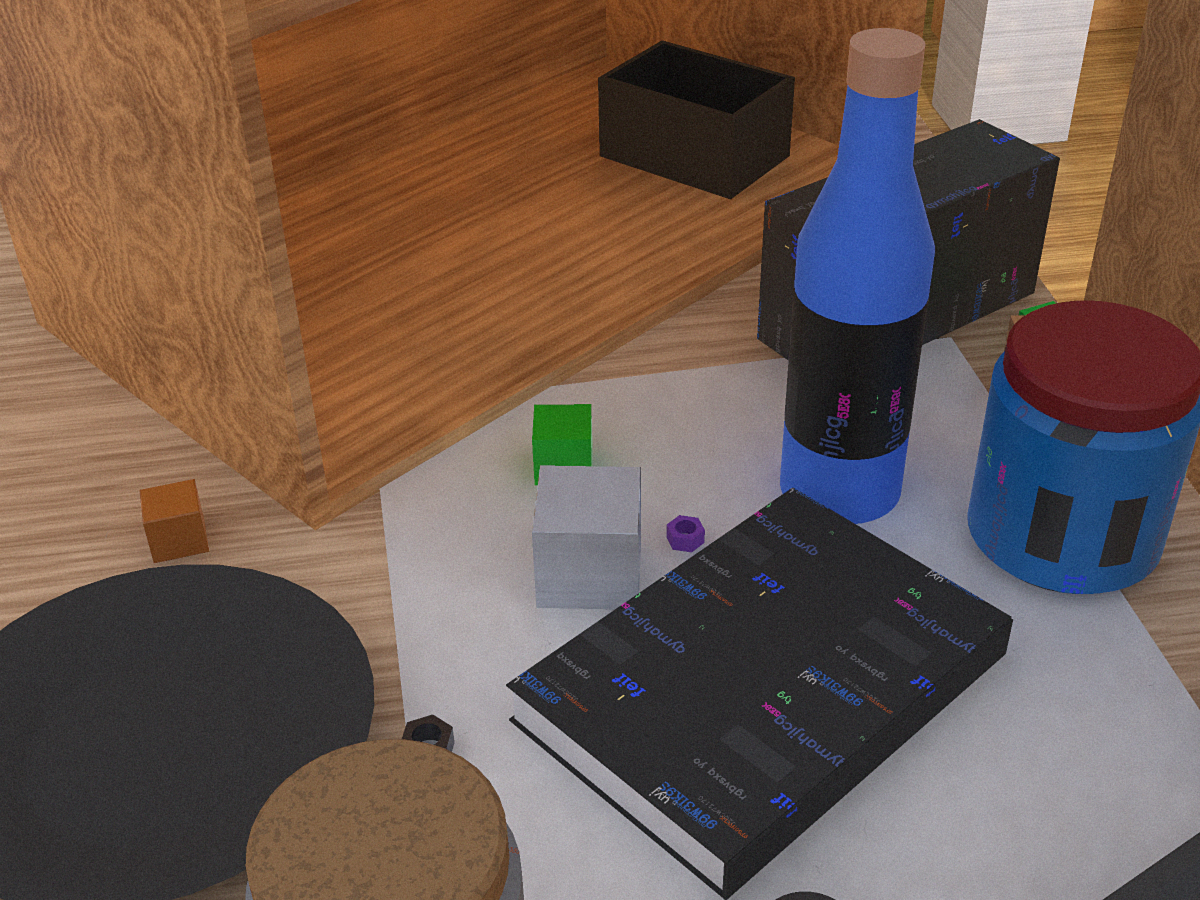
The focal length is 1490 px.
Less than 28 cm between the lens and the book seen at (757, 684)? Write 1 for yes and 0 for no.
0
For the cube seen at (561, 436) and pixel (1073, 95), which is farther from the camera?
Pixel (1073, 95).
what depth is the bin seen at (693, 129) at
94.4 cm.
